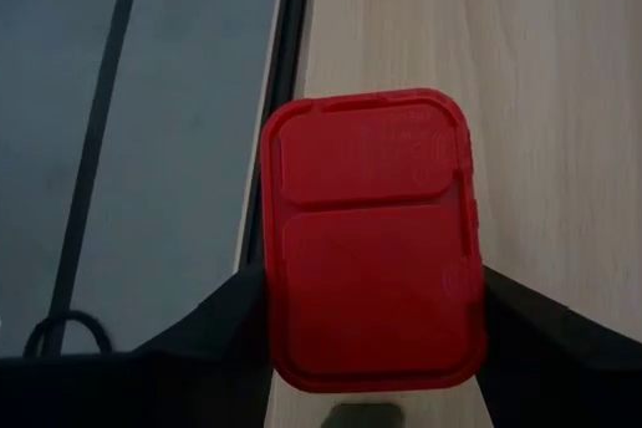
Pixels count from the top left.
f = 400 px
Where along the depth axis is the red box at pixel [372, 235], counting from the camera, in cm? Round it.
8
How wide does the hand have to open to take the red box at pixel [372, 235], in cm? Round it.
4
